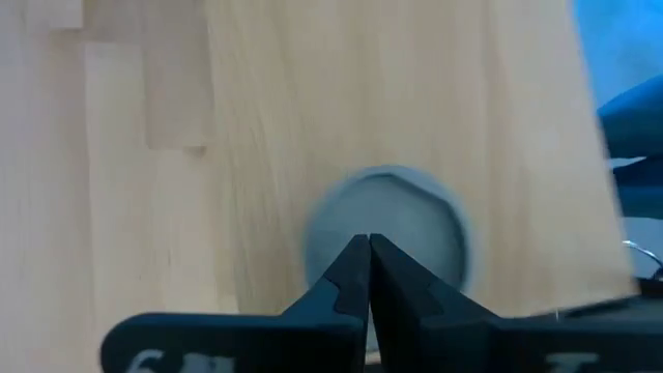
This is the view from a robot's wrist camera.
Input: How far away does point (277, 69) sit from the point where this was shot, in cm? Return JSON.
Output: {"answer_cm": 15.8}
Input: Say the depth of point (489, 139). (Unit: cm) Return JSON.
Output: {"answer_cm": 16.8}
Input: From where the camera stands, is point (501, 44) or point (38, 317) closer? Return JSON.
Output: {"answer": "point (501, 44)"}
Input: Point (138, 164) — depth, in cm? Return JSON.
Output: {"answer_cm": 28.4}
Input: Range to point (565, 163), in cm? Return JSON.
Output: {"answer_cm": 17.1}
